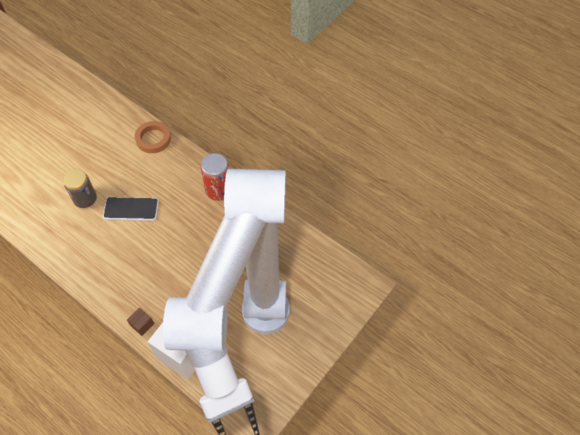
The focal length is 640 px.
Who is nearer to the camera, the point at (x=392, y=178) or the jar at (x=80, y=188)?
Answer:
the jar at (x=80, y=188)
Distance of the point at (x=538, y=311) from camera < 20 feet? True or false?
Answer:
true
In three-dimensional space, how far apart are the jar at (x=80, y=188) and the point at (x=538, y=311)? A rough figure will do. Say it as you would aloud.
Answer:
six feet
camera to the point at (x=401, y=374) distance pls
A rough figure will do. Say it as you would aloud.
Answer:
eight feet
So how far is the phone at (x=130, y=209) from the point at (x=401, y=374)? A rough figure will do. Say it as you would aloud.
Answer:
four feet
distance from camera to the cube at (x=140, y=321)? A rough figure will do. Say it as you would aloud.
Answer:
six feet
Is it the case that the point at (x=192, y=128) is closer to the camera than the phone at (x=130, y=209)? True or false?
Answer:
false
